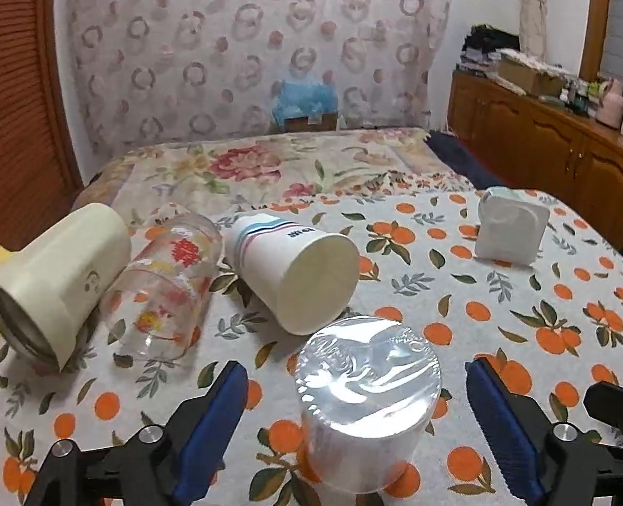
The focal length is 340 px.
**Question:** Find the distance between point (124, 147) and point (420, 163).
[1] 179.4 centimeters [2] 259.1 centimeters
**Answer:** [1]

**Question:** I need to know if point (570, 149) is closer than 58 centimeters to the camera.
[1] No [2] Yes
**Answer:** [1]

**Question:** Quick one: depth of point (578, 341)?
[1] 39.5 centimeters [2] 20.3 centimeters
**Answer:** [2]

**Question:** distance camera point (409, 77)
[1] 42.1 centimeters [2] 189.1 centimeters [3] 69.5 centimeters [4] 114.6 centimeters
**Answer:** [2]

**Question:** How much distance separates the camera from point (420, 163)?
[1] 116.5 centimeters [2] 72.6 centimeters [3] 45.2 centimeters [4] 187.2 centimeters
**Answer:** [1]

